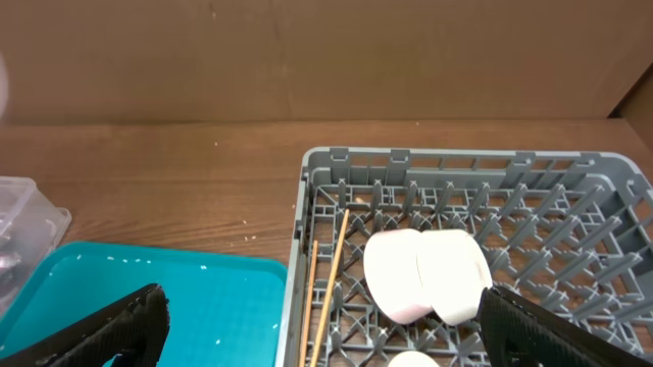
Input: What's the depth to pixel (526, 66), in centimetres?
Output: Around 59.9 cm.
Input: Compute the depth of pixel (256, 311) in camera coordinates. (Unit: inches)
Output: Around 18.6 in.
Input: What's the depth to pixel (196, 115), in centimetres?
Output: Around 72.4 cm.
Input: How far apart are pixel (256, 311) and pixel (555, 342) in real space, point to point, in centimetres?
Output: Around 45.8 cm.
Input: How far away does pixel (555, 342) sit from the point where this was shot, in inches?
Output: Around 2.6 in.
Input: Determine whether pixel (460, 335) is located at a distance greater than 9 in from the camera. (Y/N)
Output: Y.
